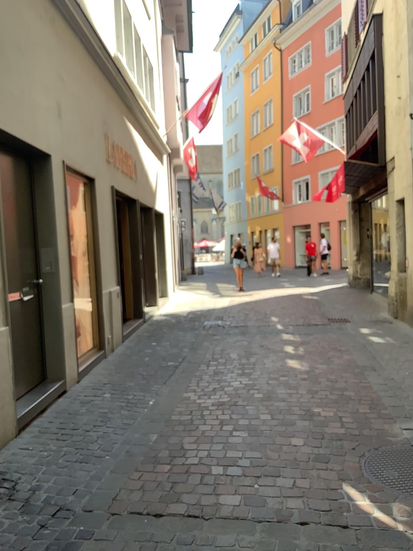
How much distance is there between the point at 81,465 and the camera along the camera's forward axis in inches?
120

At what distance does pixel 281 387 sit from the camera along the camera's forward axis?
4.50 m

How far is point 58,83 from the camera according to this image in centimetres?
476

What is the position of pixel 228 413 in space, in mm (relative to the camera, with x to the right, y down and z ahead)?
(171, 1154, 3859)

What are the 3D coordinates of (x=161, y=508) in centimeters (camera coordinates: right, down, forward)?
(-25, 126, 251)

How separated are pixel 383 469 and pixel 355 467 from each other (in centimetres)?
17

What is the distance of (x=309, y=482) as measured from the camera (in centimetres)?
271

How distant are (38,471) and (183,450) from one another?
94 cm

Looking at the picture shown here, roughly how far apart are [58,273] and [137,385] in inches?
54.6

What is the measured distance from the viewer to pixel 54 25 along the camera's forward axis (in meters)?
4.73

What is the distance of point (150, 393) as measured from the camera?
14.7 feet

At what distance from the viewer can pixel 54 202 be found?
446 cm

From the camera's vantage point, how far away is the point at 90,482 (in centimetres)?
283

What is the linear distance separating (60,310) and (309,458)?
2.78 meters

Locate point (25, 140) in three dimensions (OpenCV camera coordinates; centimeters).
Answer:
(-151, -111, 387)

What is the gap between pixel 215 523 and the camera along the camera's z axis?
7.70 feet

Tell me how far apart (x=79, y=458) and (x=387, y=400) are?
8.59 feet
